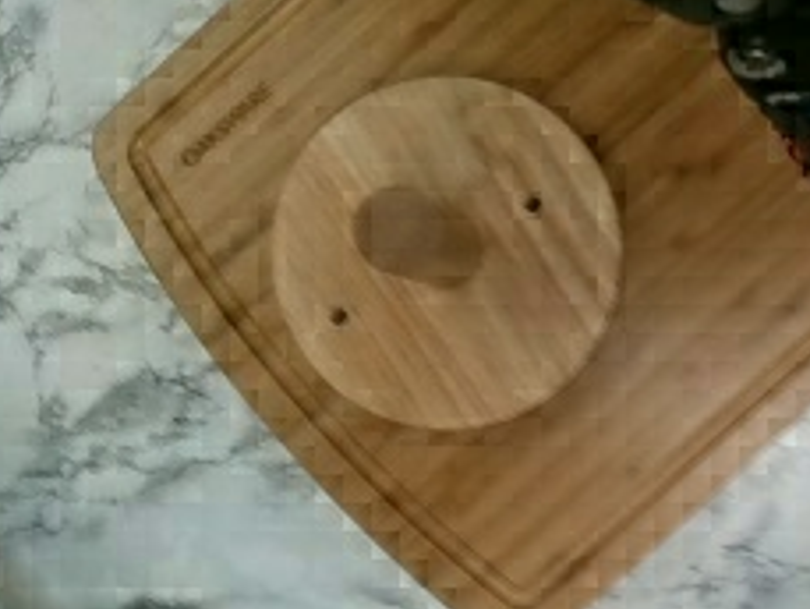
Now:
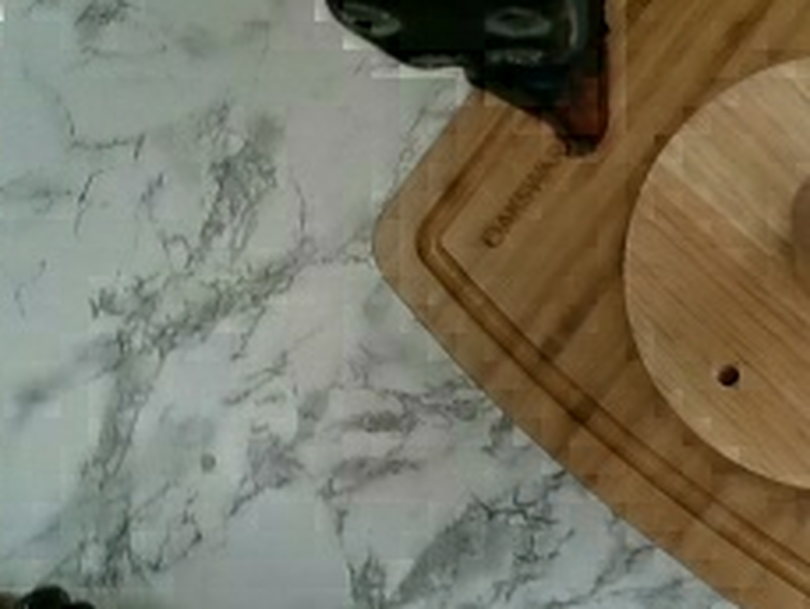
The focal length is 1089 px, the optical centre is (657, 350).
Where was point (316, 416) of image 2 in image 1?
[32, 269]
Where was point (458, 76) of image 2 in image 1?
[200, 8]
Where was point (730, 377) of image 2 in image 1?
[340, 318]
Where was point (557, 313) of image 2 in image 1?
[232, 233]
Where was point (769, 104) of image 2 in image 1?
[417, 108]
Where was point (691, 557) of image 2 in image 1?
[298, 446]
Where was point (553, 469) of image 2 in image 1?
[208, 356]
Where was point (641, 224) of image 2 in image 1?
[297, 181]
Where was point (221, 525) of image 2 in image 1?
out of view
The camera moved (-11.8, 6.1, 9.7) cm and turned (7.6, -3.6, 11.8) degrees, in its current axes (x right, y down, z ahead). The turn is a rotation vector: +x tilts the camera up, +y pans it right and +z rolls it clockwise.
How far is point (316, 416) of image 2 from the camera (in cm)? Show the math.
Match in image 1: (32, 269)
Lens distortion: small
Corrected for the turn = (32, 269) rotated by (-7.6, 3.6, -11.8) degrees = (127, 532)
Disparity in x = 127 − 316 = -189 px
Pixels from centre = 127 − 657 = -530 px
Depth = (focal length × move right − pixels from centre × move ahead) ÷ disparity = (1089 × (-11.8) − (-530) × 9.7) ÷ (-189) = (-12850.2 − (-5141)) ÷ (-189) = -7709.2 ÷ (-189) = 40.8 cm
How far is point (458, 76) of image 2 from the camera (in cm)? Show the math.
Match in image 1: (200, 8)
Lens distortion: small
Corrected for the turn = (200, 8) rotated by (-7.6, 3.6, -11.8) degrees = (246, 254)
Disparity in x = 246 − 458 = -212 px
Pixels from centre = 246 − 657 = -411 px
Depth = (focal length × move right − pixels from centre × move ahead) ÷ disparity = (1089 × (-11.8) − (-411) × 9.7) ÷ (-212) = (-12850.2 − (-3986.7)) ÷ (-212) = -8863.5 ÷ (-212) = 41.8 cm
